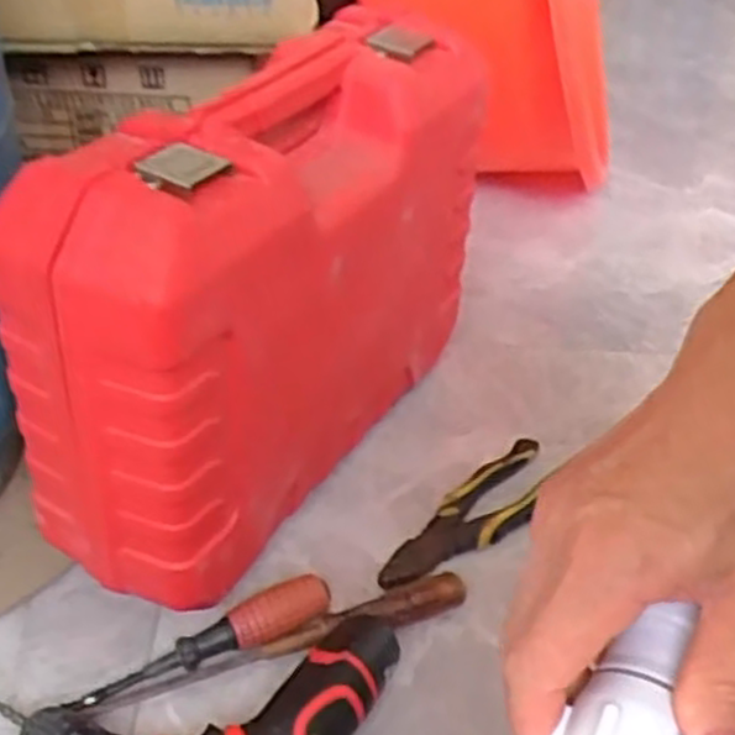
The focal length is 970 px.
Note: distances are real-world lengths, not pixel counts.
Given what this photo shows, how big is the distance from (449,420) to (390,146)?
0.268 m

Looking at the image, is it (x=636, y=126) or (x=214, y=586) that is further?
(x=636, y=126)

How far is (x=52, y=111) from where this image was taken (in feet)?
2.688

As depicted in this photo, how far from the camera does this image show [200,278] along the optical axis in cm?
48.7

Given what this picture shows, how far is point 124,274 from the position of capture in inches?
18.57

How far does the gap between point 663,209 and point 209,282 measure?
81.3 cm

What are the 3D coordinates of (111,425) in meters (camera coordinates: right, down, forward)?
(-0.143, 0.032, 0.534)

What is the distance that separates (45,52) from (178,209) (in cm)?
35.1

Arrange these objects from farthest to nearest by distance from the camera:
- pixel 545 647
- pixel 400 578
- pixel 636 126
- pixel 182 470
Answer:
pixel 636 126 → pixel 400 578 → pixel 182 470 → pixel 545 647

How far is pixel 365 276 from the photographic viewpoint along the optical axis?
0.676 m

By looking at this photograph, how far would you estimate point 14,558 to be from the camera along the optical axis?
0.693 m

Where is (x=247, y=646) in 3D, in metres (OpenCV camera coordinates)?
(-0.078, 0.183, 0.624)

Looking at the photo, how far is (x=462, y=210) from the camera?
79.6cm

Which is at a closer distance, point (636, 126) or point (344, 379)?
point (344, 379)

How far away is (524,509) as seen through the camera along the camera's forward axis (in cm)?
73.3

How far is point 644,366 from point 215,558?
49.3 cm

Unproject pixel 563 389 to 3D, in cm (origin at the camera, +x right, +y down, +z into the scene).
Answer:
(18.0, 2.1, 89.6)

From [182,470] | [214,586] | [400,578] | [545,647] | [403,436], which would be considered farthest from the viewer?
[403,436]

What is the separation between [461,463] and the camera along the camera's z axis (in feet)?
2.604

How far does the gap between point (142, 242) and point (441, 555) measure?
33.4cm

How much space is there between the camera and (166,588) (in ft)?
1.955

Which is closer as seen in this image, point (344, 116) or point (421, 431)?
point (344, 116)
